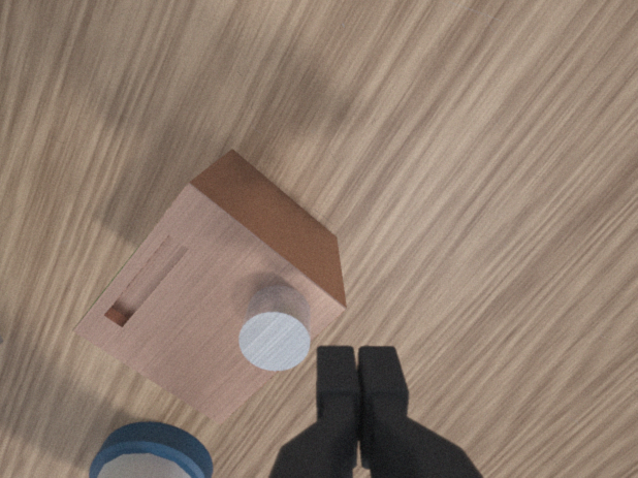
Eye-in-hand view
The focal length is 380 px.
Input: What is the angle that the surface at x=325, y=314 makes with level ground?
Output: 0°
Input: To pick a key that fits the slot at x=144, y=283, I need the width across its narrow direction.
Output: 9 mm
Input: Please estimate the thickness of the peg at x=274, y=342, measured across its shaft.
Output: 26 mm
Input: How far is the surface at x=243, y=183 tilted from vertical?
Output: 0°
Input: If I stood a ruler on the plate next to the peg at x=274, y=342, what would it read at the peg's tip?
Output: 19 mm
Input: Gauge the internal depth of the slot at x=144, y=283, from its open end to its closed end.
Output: 6 mm
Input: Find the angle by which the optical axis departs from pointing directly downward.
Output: 22°
